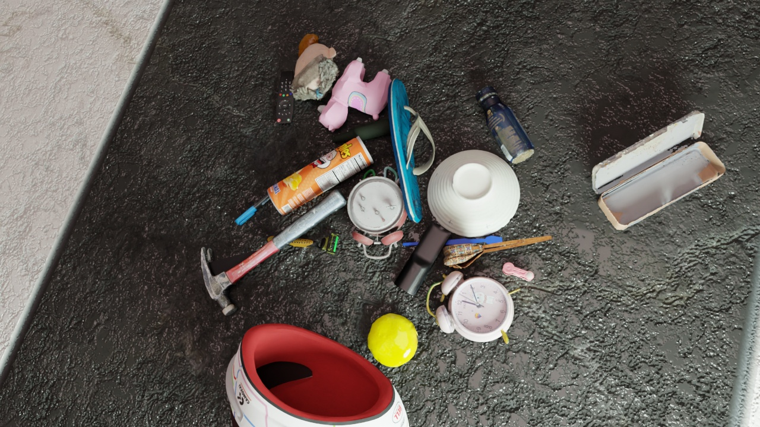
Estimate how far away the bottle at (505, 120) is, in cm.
105.3
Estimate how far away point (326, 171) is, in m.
1.055
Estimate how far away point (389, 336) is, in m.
0.967
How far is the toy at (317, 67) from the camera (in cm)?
115.3
